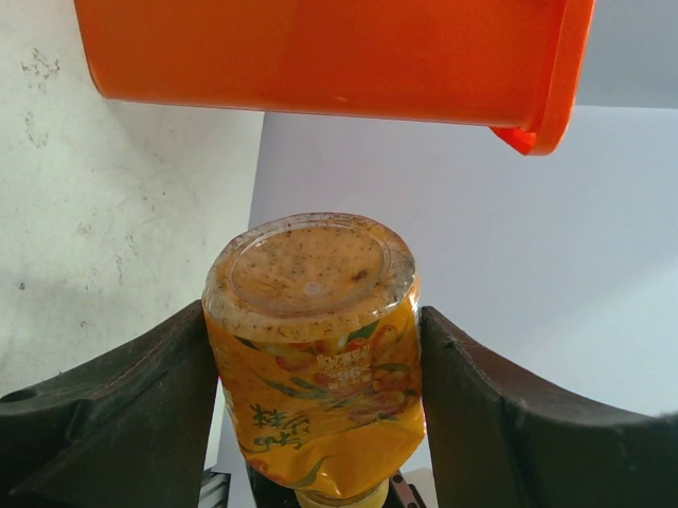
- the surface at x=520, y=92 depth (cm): 33.0
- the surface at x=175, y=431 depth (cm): 9.9
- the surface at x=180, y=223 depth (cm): 56.6
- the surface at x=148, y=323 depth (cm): 50.0
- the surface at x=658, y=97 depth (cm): 82.7
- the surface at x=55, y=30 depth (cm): 34.0
